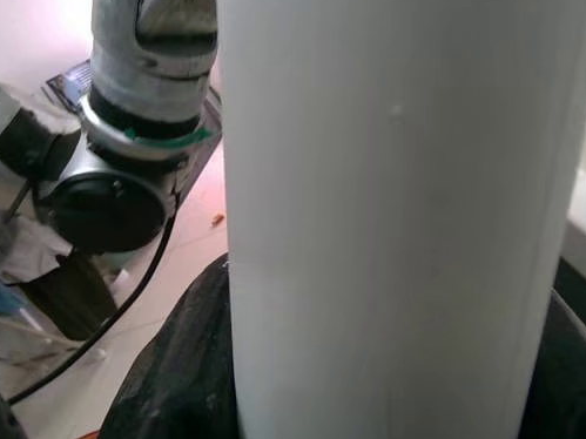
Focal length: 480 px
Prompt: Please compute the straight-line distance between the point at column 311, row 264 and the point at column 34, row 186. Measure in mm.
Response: roughly 257 mm

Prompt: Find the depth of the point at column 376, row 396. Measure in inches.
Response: The depth is 2 in.

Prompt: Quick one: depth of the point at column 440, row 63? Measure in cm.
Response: The point at column 440, row 63 sits about 5 cm away.

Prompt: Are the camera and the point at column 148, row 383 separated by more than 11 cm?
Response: No.

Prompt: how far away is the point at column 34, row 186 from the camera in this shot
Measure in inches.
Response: Roughly 10 in.

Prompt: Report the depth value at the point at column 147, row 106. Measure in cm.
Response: Its depth is about 24 cm.

